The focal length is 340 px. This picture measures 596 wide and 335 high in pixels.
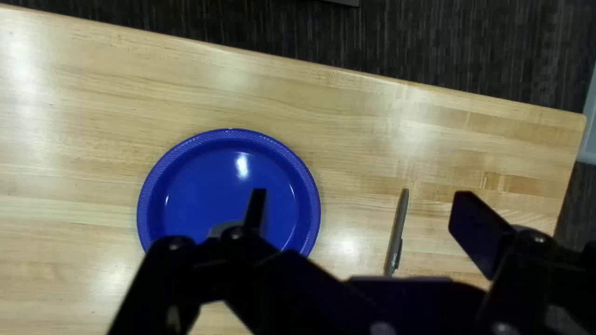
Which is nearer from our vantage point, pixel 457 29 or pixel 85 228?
pixel 85 228

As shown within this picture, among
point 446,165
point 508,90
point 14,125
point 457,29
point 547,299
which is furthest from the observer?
point 508,90

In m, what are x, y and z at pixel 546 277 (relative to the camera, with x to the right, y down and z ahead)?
(0.065, 0.029, 0.089)

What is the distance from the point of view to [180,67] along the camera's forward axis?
40.4 centimetres

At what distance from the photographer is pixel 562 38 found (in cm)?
160.7

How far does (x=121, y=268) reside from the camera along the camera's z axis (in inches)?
17.07

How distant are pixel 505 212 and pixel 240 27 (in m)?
1.163

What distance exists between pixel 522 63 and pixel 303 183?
64.68 inches

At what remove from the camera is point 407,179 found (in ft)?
1.556

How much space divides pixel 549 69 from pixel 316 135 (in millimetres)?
1716

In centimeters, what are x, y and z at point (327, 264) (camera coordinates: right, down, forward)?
(4.0, 13.5, 47.9)

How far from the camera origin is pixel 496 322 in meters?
0.071

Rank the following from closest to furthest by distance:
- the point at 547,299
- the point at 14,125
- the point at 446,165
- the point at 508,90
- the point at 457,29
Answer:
1. the point at 547,299
2. the point at 14,125
3. the point at 446,165
4. the point at 457,29
5. the point at 508,90

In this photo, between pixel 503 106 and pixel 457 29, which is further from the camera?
pixel 457 29

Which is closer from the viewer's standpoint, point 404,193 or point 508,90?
point 404,193

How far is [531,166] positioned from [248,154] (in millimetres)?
411

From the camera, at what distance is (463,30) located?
1.512 m

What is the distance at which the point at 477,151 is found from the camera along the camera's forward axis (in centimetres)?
48.4

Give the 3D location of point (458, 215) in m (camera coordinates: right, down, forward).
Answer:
(0.073, 0.022, 0.155)

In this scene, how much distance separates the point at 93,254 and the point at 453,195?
48.6 cm

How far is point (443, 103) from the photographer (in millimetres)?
465

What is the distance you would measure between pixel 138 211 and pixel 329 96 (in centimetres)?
27.1

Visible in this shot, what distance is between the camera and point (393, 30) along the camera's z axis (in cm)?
145.6
